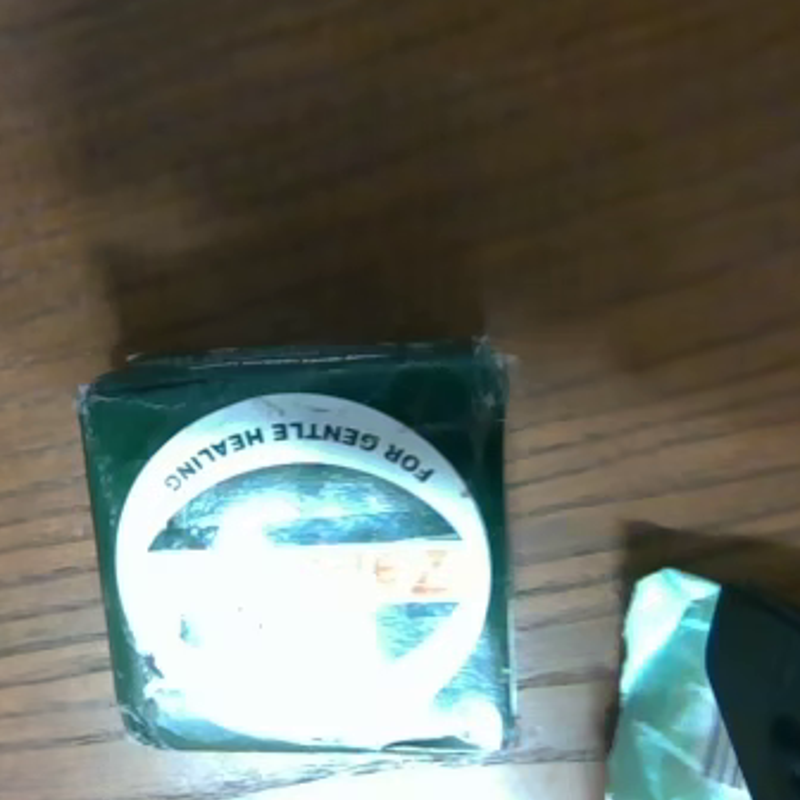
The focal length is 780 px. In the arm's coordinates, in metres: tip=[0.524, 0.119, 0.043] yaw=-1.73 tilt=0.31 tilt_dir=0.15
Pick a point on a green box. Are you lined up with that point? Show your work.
Green box: at (301, 548)
Going straight down, the gripper lands at: (303, 614)
Gap right in the image ≈ -0.001 m
Gap up in the image ≈ 0.010 m
Image right, in the arm's axes = (cos(yaw), sin(yaw)) = (cos(-1.73), sin(-1.73)) = (-0.159, -0.987)
Image up, in the arm's axes = (-sin(yaw), cos(yaw)) = (0.987, -0.159)
Move = gap right · image right + gap up · image up = -0.001 · (-0.159, -0.987) + 0.010 · (0.987, -0.159) = (0.010, -0.001) m
New position = tip + move = (0.524, 0.119) + (0.010, -0.001) = (0.534, 0.118) m
Distance to move = √(0.010² + (-0.001)²) = 0.010 m
Lined up (within 0.02 m)? 0.010 < 0.02, so yes
